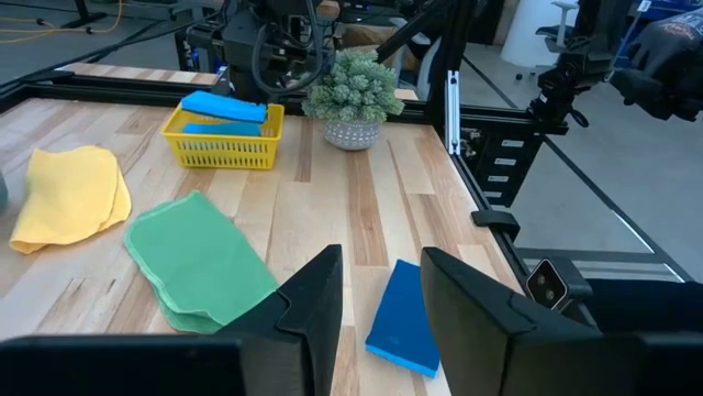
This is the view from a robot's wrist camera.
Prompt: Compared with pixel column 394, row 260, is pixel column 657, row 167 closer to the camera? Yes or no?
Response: no

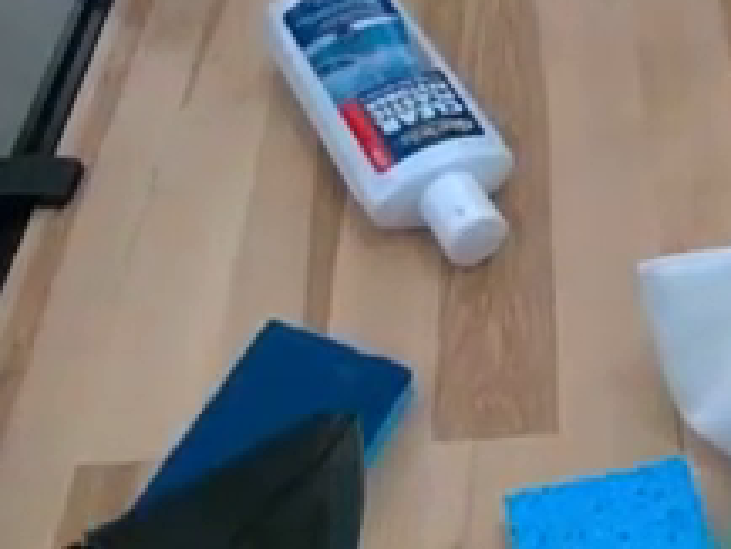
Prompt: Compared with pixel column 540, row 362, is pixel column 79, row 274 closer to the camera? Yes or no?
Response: no

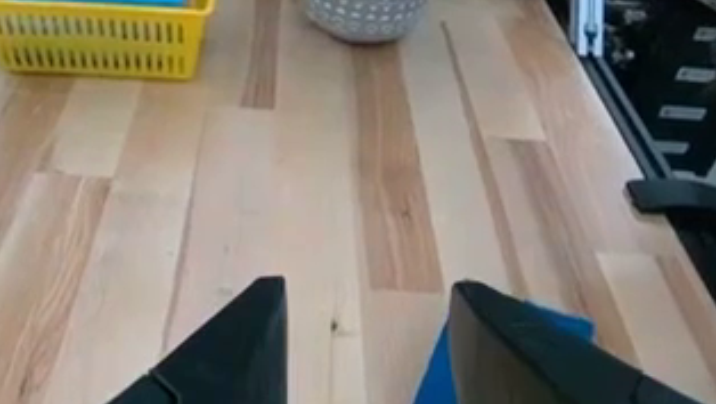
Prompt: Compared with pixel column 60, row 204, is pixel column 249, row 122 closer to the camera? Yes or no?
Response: no

